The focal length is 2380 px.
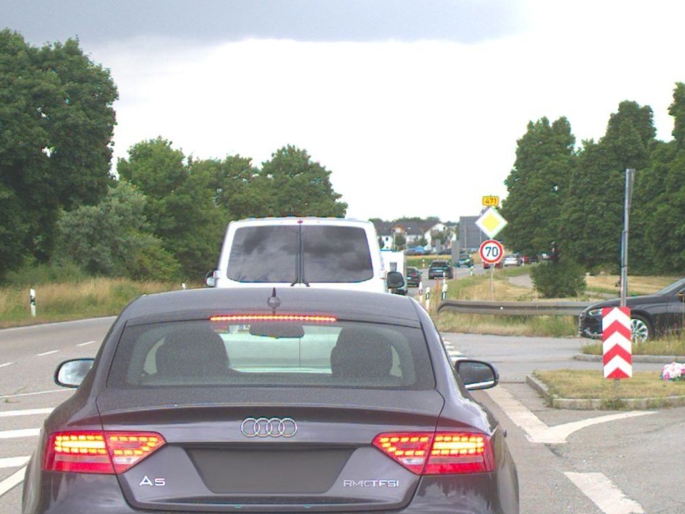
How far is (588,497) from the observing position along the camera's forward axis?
1534 cm

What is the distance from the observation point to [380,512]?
783 cm

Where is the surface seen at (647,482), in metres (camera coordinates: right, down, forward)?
(2.11, 1.55, 16.43)

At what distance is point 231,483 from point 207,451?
129 millimetres

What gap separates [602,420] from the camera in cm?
2228

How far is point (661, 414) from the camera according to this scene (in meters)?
23.5

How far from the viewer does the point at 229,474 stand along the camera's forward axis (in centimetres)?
784

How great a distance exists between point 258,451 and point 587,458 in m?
10.7

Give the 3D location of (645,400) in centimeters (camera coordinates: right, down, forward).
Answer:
(314, 148, 2459)

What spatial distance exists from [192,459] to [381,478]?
0.63 m

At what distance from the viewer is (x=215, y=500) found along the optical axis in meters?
7.80

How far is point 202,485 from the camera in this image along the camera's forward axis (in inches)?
299

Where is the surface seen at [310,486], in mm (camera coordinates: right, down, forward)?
(-106, 758, 7925)

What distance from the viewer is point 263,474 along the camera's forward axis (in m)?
7.84

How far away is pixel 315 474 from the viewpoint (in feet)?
25.7
